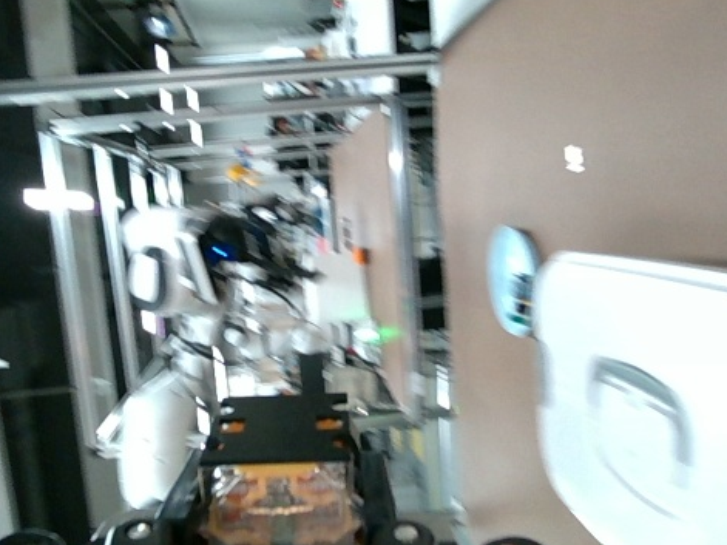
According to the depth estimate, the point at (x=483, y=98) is 1.113 m from the camera.
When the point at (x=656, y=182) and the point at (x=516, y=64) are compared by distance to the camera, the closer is the point at (x=656, y=182).
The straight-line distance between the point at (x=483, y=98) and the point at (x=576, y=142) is 0.363 m.
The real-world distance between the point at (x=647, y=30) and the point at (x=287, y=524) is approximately 0.651 m.
